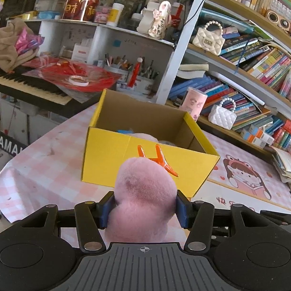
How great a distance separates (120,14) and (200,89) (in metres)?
0.535

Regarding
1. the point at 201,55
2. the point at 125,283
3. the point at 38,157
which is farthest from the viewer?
the point at 201,55

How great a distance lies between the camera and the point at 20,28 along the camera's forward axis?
66.2cm

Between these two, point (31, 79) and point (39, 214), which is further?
point (31, 79)

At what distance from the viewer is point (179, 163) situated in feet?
1.005

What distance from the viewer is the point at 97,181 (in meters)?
0.314

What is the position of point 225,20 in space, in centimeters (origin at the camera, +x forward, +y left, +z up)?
(55.9, -33.9, 53.8)

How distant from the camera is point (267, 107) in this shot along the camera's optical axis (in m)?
0.786

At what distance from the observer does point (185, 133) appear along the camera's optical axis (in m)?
0.465

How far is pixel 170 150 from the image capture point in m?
0.288

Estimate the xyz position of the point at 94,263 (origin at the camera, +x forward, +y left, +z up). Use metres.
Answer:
(0.048, 0.017, -0.040)

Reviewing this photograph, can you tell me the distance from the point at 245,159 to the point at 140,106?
0.524 metres

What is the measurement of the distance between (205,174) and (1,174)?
422 mm

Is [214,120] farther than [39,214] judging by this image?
Yes

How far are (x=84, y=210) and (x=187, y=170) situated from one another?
256mm

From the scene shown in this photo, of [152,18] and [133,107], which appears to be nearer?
[133,107]

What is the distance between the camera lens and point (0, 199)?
0.974ft

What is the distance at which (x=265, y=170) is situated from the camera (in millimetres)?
659

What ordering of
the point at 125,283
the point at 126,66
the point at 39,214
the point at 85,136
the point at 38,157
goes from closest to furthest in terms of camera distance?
the point at 125,283, the point at 39,214, the point at 38,157, the point at 85,136, the point at 126,66

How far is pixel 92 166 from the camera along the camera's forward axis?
0.291 meters

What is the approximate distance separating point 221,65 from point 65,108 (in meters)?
0.711

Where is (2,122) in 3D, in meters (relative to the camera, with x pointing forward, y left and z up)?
(1.077, 1.158, 0.196)

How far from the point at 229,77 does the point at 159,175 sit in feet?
2.842
